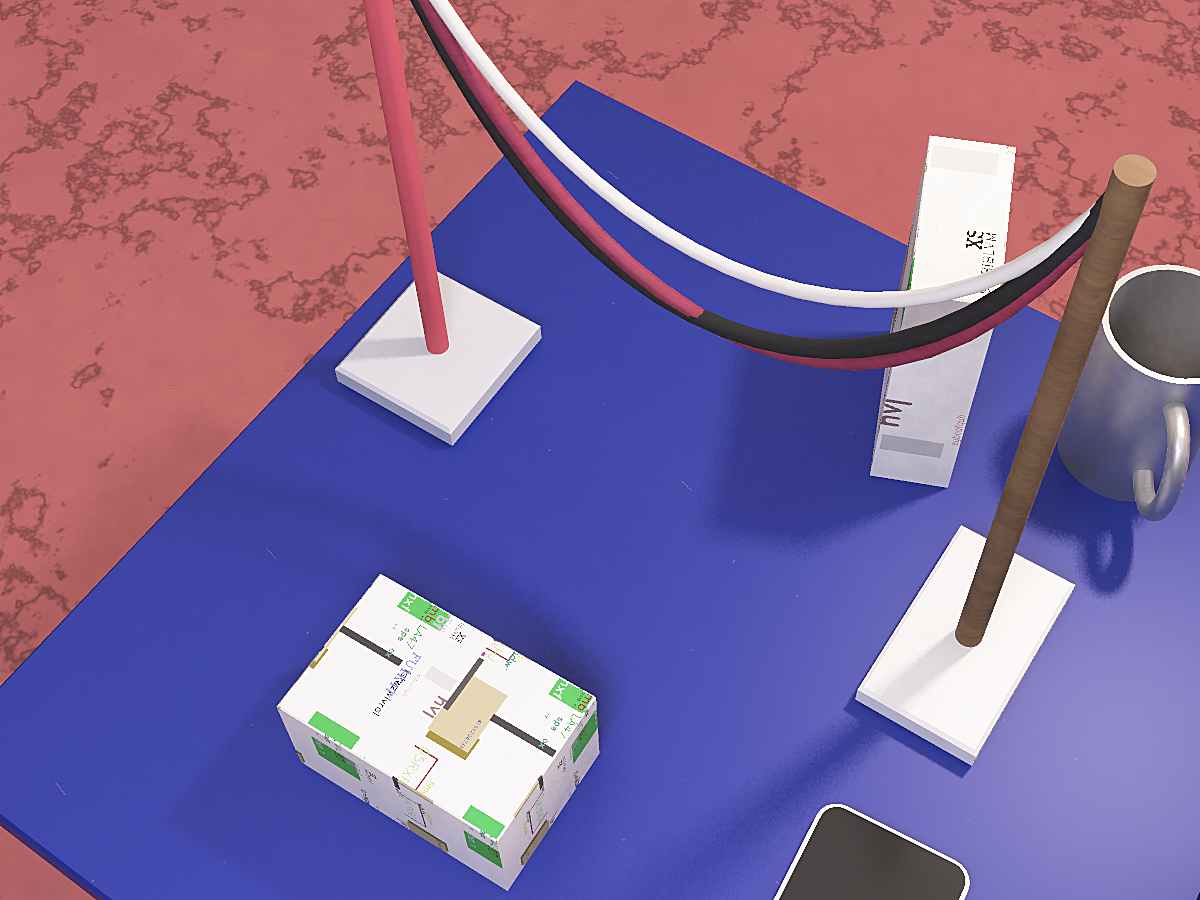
The mug at pixel column 1137, row 400 is at a depth of 31.8 inches.
Along the camera's viewing axis, the box at pixel column 938, row 256 is 30.2 inches out.
The estimated depth of the spot at column 399, row 626 from the camera is 30.6 inches.
Seen from the camera, the spot at column 1162, row 700 lies at a depth of 32.3 inches.
The camera sees the spot at column 725, row 219 at a depth of 38.6 inches.
Measured from the camera, the spot at column 130, row 466 sits behind the spot at column 892, row 835 by 32.9 inches.
The spot at column 1110, row 667 lies at roughly 32.6 inches from the camera.
